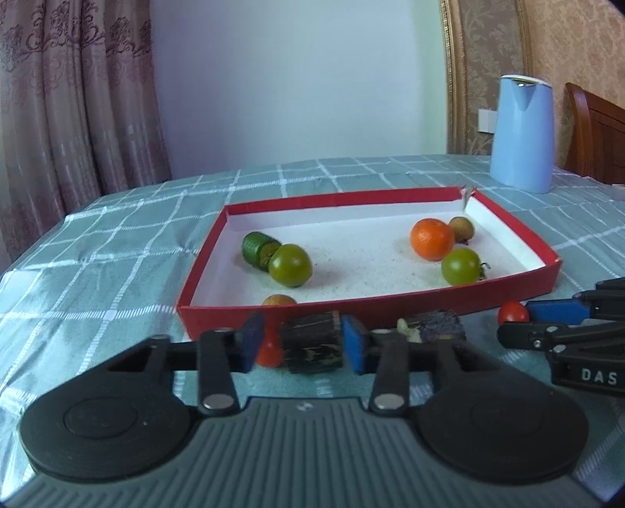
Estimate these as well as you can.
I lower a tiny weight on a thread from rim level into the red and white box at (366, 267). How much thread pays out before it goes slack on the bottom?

3.3 centimeters

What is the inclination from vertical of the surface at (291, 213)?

18 deg

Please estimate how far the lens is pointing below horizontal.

31 deg

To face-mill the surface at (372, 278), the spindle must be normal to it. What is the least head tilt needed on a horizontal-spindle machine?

89 deg

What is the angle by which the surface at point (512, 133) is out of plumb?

7 deg

